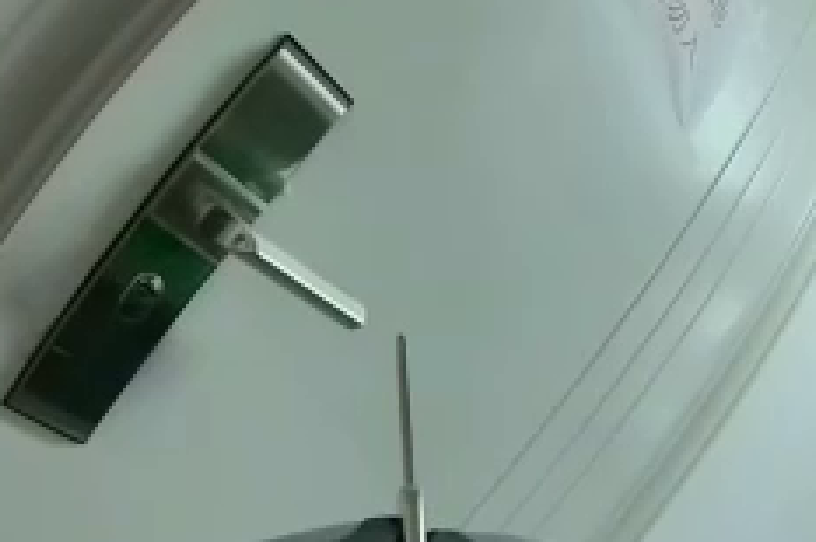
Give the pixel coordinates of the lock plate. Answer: (173,253)
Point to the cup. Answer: The camera can't see the cup from here.
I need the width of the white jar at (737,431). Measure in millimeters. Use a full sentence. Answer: I can't find the white jar in this picture.
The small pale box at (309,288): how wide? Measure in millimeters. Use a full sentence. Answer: I can't tell, because I don't see any small pale box.
